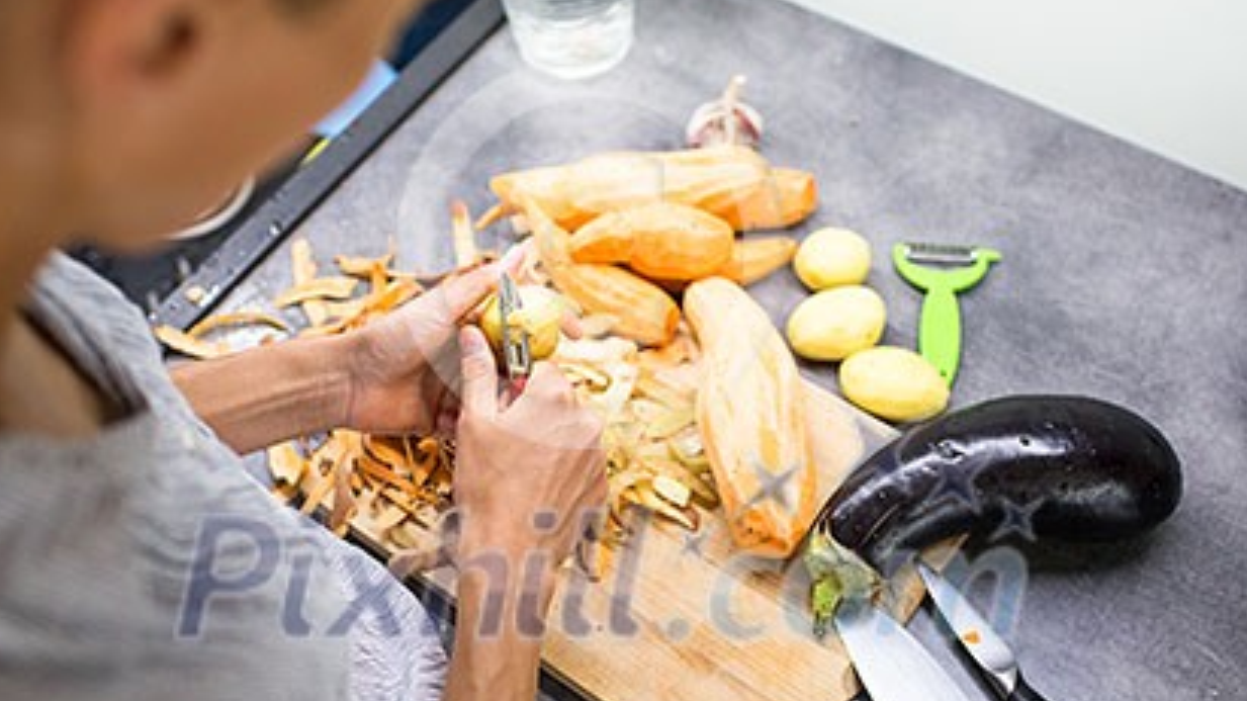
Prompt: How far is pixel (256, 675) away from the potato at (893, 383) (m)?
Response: 0.49 metres

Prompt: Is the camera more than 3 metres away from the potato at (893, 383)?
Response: No

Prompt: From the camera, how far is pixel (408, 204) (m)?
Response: 1.54 metres

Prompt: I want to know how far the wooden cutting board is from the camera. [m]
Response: 1.32 metres

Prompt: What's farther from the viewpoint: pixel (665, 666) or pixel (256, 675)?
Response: Pixel (665, 666)

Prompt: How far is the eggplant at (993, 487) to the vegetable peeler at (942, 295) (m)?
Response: 0.18 metres

